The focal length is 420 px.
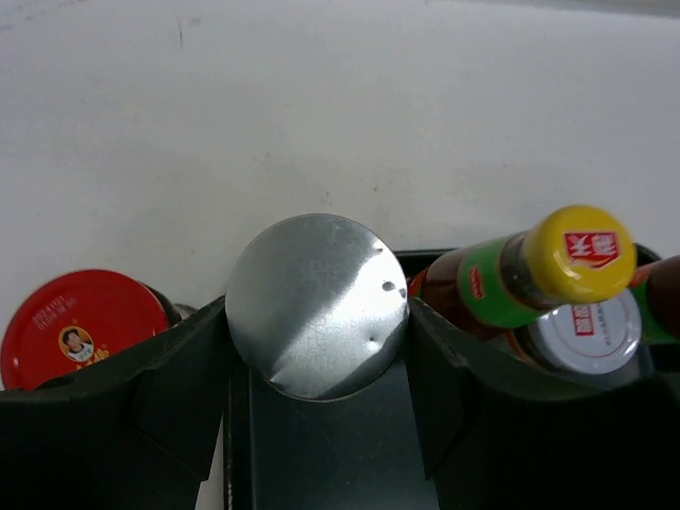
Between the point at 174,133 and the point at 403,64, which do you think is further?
the point at 403,64

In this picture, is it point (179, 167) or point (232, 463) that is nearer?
point (232, 463)

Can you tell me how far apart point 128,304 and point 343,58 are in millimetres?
293

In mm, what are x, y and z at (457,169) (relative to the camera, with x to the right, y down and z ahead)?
(106, -77, 349)

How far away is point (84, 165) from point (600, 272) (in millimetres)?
351

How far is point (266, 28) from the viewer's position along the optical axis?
36.8 centimetres

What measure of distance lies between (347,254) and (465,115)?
0.932 feet

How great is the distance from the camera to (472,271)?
18.5 centimetres

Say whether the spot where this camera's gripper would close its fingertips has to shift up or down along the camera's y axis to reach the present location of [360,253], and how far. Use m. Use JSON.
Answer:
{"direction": "up", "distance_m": 0.019}

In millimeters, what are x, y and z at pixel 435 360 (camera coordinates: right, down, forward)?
(25, 24, 100)

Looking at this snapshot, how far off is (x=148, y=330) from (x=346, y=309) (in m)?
0.091

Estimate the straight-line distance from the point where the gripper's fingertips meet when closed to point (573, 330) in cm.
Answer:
15.7

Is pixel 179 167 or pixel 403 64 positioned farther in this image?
pixel 403 64

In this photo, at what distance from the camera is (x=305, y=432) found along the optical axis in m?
0.290

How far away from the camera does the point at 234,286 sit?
5.20 inches

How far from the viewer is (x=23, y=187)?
0.317 m

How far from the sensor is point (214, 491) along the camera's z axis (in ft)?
0.910

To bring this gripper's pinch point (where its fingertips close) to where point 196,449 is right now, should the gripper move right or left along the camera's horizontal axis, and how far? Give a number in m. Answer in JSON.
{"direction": "left", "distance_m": 0.030}

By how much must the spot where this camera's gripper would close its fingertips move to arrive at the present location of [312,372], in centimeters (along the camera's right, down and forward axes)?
(-0.1, 1.8, -2.1)

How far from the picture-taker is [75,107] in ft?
1.102

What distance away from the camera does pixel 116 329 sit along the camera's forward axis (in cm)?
16.9

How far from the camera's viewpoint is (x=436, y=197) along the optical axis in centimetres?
34.1

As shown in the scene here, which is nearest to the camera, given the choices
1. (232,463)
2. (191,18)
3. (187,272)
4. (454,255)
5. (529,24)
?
(454,255)

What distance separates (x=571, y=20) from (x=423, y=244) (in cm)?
27.9

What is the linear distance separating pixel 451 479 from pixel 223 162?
0.981ft

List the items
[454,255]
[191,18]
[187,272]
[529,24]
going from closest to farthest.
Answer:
[454,255] < [187,272] < [191,18] < [529,24]

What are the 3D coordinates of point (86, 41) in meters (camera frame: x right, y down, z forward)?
(-0.211, -0.188, 0.351)
